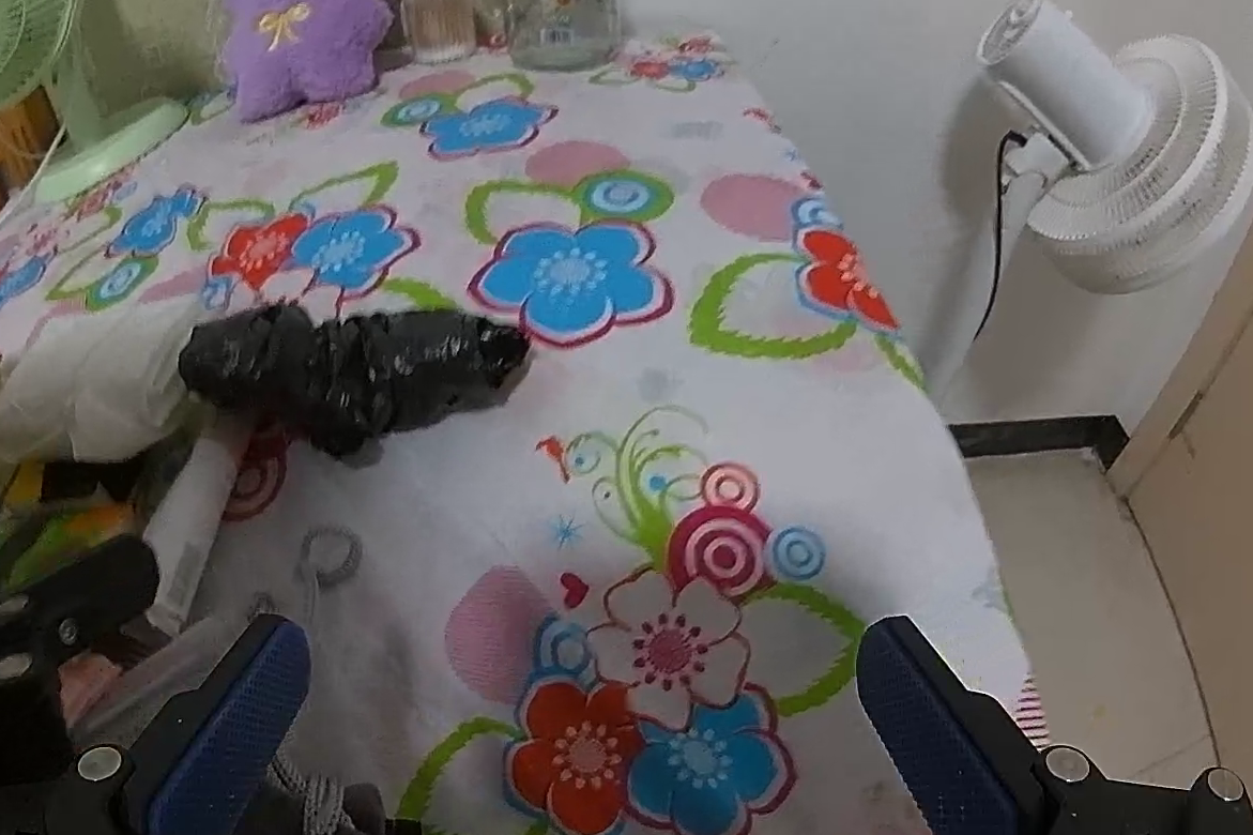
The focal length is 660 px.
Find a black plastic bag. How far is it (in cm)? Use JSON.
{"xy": [340, 383], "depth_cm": 19.7}
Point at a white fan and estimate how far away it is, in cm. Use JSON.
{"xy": [1101, 171], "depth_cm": 40.9}
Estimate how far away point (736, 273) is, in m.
0.256
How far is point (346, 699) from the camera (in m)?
0.153
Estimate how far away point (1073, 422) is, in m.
1.004
